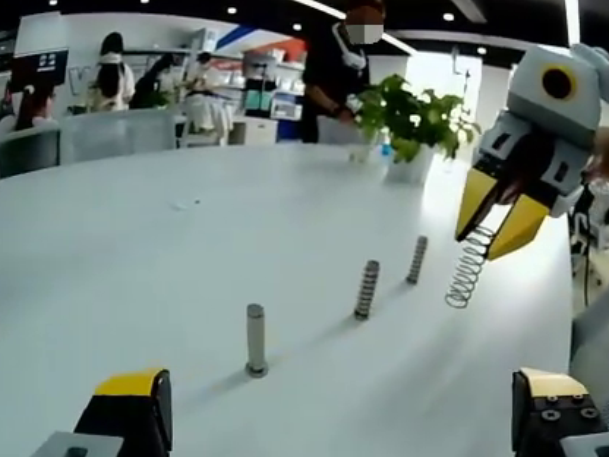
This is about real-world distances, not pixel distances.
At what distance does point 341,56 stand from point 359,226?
1293 mm

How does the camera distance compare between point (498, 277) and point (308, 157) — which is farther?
point (308, 157)

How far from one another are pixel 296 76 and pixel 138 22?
2.821 m

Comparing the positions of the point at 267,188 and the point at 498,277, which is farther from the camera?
the point at 267,188

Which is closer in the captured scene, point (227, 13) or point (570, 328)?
point (570, 328)

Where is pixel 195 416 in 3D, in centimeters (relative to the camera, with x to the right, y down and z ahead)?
(-7.2, 11.9, 16.2)

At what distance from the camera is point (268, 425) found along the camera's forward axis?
165 millimetres

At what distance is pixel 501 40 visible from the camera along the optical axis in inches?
108.86

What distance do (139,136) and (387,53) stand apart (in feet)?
15.663

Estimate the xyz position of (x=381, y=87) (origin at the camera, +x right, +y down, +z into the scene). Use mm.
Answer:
(239, -455, 897)

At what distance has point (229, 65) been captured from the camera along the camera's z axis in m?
4.329

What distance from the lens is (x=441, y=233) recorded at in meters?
0.526

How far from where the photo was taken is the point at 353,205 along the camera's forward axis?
62.0 cm

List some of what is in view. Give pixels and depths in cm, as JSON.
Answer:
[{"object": "potted plant", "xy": [422, 120], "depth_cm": 82.1}, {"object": "bare pin", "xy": [258, 339], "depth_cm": 19.4}]

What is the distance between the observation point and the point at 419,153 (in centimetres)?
86.2

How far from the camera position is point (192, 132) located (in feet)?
8.812

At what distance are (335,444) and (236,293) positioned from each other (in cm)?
18.1

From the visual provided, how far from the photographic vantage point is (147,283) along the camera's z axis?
29.2cm
